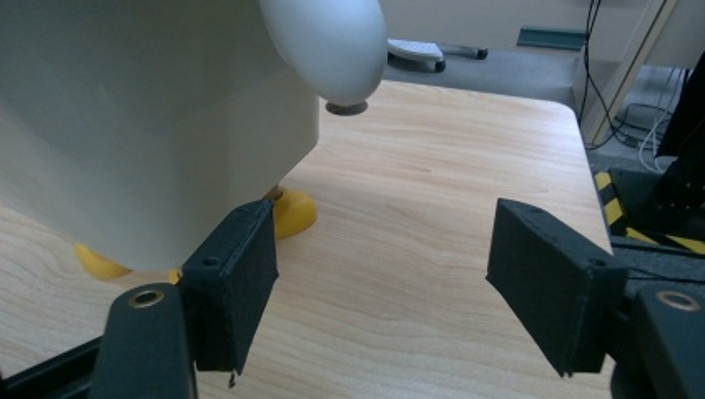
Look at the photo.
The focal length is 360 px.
[request] The bin wall located at <152, 108> is how far from the camera? Give it in centimeters.
[reply] 11.3 centimeters from the camera.
[request] Find the depth of the white rounded knob located at <328, 40>. Give it in centimeters.
[reply] 8.1 centimeters.
[request] Which one is closer to the lens, point <606, 155> or point <193, 115>, in this image?
[reply] Closer: point <193, 115>
[request] Find the depth of point <44, 62>. Give it in centimeters.
[reply] Close to 9.3 centimeters.
[request] Could you estimate how much farther point <511, 19> is from the camera than point <684, 218>? Give it in centimeters.
[reply] It's 17.0 centimeters farther away.
